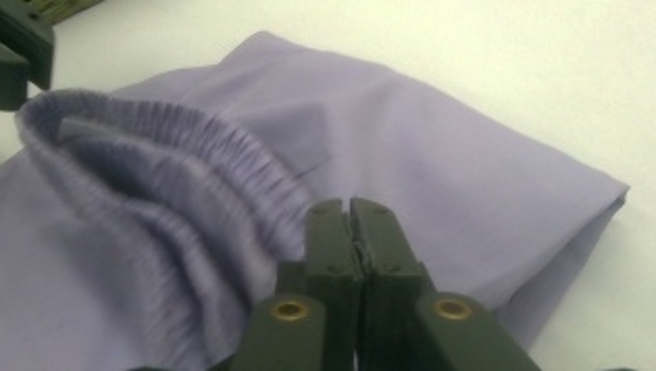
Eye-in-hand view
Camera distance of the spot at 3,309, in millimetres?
165 mm

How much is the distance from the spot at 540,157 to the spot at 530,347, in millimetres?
74 mm

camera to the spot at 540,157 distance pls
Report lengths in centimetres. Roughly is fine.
18 cm

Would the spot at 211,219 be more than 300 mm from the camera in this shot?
No

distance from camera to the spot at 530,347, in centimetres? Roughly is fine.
15 cm

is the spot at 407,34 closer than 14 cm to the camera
No

